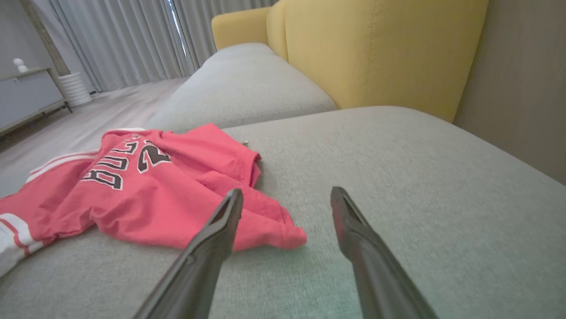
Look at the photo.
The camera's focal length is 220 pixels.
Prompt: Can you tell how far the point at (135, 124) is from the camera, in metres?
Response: 1.697 m

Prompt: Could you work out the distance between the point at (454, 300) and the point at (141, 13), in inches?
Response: 156.5 in

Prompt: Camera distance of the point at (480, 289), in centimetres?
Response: 13.2 cm

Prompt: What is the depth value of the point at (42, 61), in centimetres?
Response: 231.6 cm

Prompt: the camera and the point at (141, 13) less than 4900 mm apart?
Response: Yes

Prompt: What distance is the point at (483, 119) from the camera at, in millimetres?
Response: 539 mm

